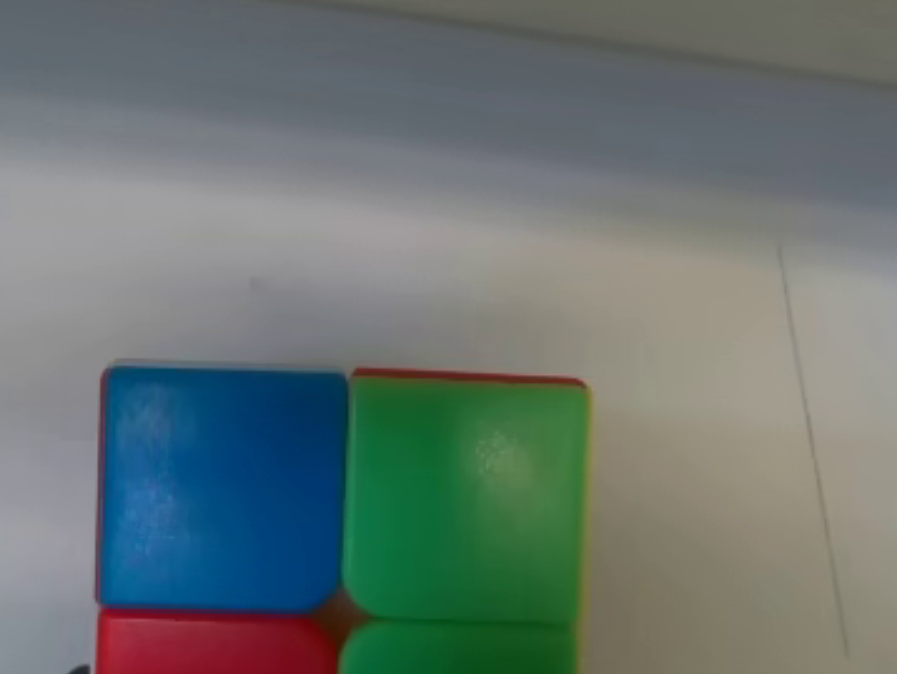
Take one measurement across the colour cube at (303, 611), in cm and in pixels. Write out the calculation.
Actual size ≈ 4.5 cm
Endpoints: (102, 604), (575, 621)
Size in the image = √((575 − 102)² + (621 − 604)²) = 473 px
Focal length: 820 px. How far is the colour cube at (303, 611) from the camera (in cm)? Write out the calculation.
Distance from the camera = focal length × actual size ÷ size in the image = 820 × 4.5 ÷ 473 = 7.8 cm
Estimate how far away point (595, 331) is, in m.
0.183
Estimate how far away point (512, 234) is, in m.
0.190
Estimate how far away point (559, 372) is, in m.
0.177
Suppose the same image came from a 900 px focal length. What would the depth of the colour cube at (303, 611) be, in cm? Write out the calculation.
Distance from the camera = focal length × actual size ÷ size in the image = 900 × 4.5 ÷ 473 = 8.6 cm
